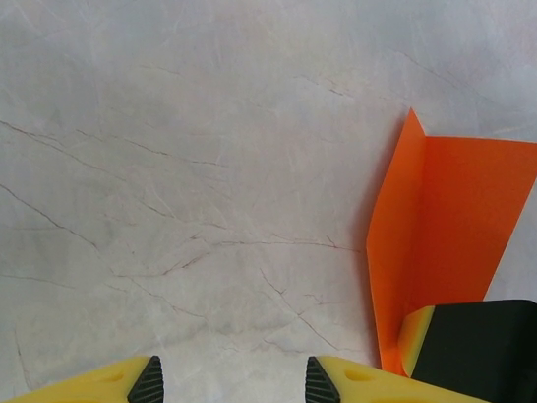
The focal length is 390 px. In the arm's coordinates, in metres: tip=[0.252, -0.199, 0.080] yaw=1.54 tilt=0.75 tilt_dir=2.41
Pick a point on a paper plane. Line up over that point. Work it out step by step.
Paper plane: pixel (452, 219)
Going straight down, the gripper lands at: (147, 336)
Offset right in the picture ≈ 0.170 m
Offset up in the picture ≈ 0.051 m
Picture right, in the arm's axes = (cos(yaw), sin(yaw)) = (cos(1.54), sin(1.54)) = (0.031, 1.000)
Picture up, in the arm's axes = (-sin(yaw), cos(yaw)) = (-1.000, 0.031)
Move = offset right × picture right + offset up × picture up = 0.170 × (0.031, 1.000) + 0.051 × (-1.000, 0.031) = (-0.046, 0.172) m
Target = tip + move = (0.252, -0.199) + (-0.046, 0.172) = (0.206, -0.027) m
Distance to move = √((-0.046)² + 0.172²) = 0.178 m
Lined up already (within 0.02 m)? 0.178 ≥ 0.02, so no
